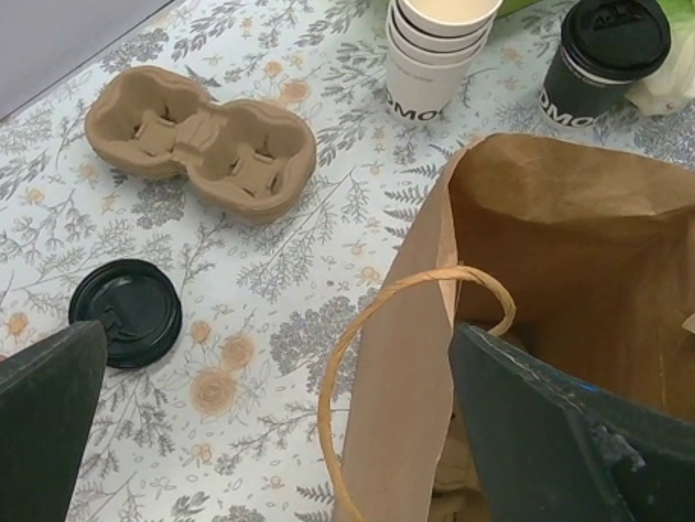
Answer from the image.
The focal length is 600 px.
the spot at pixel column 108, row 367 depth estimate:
52 centimetres
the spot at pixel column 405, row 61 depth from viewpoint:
53 centimetres
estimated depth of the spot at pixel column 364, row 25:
67 centimetres
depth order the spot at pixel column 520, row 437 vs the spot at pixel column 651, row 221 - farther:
the spot at pixel column 651, row 221
